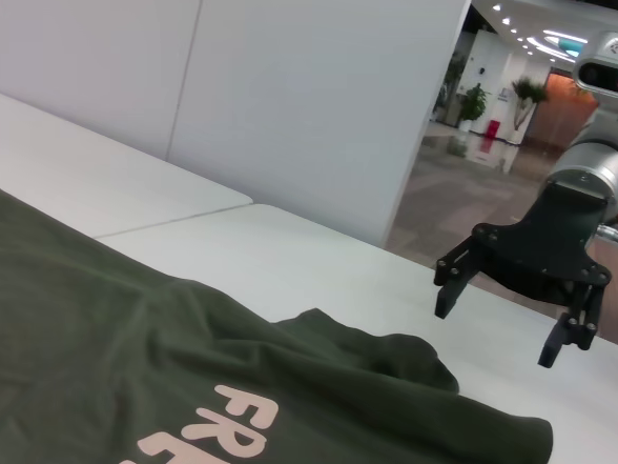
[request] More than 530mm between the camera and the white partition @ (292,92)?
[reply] Yes
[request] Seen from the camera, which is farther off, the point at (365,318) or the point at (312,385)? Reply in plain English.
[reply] The point at (365,318), by depth.
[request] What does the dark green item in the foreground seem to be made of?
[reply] Soft fabric
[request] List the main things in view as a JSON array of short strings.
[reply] ["dark green garment with pale pink lettering", "white table", "white partition panels", "robot arm with black gripper", "potted plants", "ceiling lights"]
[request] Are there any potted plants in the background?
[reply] Yes, there are potted plants in the background.
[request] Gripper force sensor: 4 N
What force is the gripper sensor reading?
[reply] 4 N
